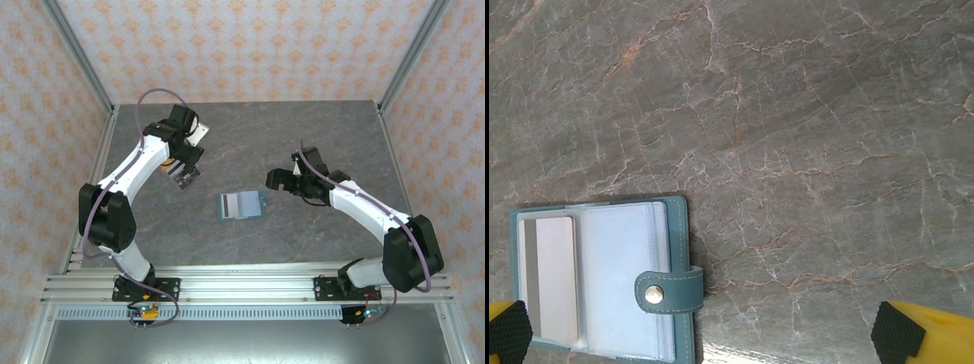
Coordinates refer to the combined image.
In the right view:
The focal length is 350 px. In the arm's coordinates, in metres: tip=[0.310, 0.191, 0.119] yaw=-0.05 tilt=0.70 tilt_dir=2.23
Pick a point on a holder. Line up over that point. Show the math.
Holder: pixel (605, 282)
Going straight down, the gripper lands at: (795, 262)
Gap right in the image ≈ -0.118 m
Gap up in the image ≈ -0.020 m
Image right, in the arm's axes = (cos(yaw), sin(yaw)) = (cos(-0.05), sin(-0.05)) = (0.999, -0.050)
Image up, in the arm's axes = (-sin(yaw), cos(yaw)) = (0.050, 0.999)
Move = gap right * image right + gap up * image up = -0.118 * (0.999, -0.050) + (-0.020) * (0.050, 0.999) = (-0.119, -0.014) m
Target = tip + move = (0.310, 0.191) + (-0.119, -0.014) = (0.191, 0.177) m
Length of the move = sqrt((-0.119)^2 + (-0.014)^2) = 0.120 m
Already lined up (within 0.02 m)? 0.120 >= 0.02, so no
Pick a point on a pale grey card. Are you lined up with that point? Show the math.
Pale grey card: pixel (556, 278)
Going straight down, the gripper lands at: (795, 262)
Gap right in the image ≈ -0.165 m
Gap up in the image ≈ -0.022 m
Image right, in the arm's axes = (cos(yaw), sin(yaw)) = (cos(-0.05), sin(-0.05)) = (0.999, -0.050)
Image up, in the arm's axes = (-sin(yaw), cos(yaw)) = (0.050, 0.999)
Move = gap right * image right + gap up * image up = -0.165 * (0.999, -0.050) + (-0.022) * (0.050, 0.999) = (-0.166, -0.014) m
Target = tip + move = (0.310, 0.191) + (-0.166, -0.014) = (0.144, 0.177) m
Length of the move = sqrt((-0.166)^2 + (-0.014)^2) = 0.167 m
Lined up (within 0.02 m)? 0.167 >= 0.02, so no
